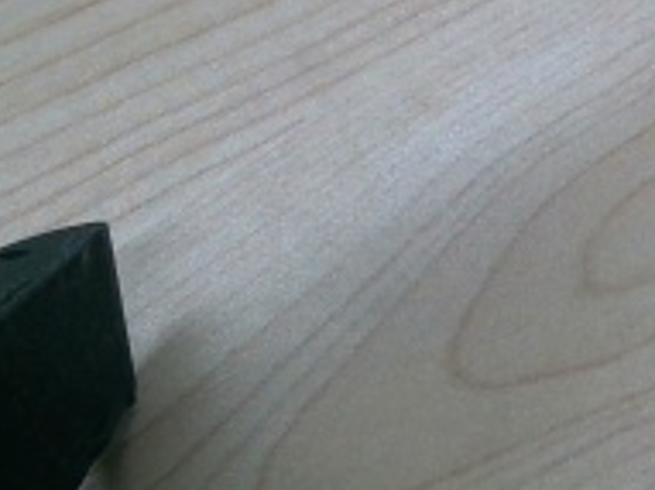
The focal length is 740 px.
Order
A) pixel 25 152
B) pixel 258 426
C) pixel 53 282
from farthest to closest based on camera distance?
1. pixel 25 152
2. pixel 258 426
3. pixel 53 282

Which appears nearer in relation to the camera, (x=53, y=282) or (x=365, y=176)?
(x=53, y=282)

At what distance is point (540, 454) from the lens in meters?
0.09

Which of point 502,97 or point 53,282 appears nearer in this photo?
point 53,282

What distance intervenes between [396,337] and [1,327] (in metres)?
0.05

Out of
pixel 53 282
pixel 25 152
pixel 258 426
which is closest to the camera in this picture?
pixel 53 282

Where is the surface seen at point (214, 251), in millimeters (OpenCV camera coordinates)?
(-15, 1, 105)

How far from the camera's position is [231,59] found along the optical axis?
0.12m

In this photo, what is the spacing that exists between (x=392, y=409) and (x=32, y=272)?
44mm

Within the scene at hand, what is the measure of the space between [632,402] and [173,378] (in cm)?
5.9

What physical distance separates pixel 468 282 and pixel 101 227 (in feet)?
0.15

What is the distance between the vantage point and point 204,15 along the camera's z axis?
12.2 centimetres

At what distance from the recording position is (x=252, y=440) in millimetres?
94

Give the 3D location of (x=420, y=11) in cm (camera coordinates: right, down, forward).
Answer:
(1.5, -3.7, 11.7)

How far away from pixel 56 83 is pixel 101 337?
0.177 feet

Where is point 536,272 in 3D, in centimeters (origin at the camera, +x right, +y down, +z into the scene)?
(2.8, 0.4, 9.7)

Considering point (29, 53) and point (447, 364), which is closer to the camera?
point (447, 364)

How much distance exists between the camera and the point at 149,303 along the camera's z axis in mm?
103

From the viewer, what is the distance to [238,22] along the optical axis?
4.74 inches

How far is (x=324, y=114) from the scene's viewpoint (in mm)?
111

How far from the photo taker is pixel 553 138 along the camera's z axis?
0.345ft

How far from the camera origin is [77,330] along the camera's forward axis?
0.08 meters
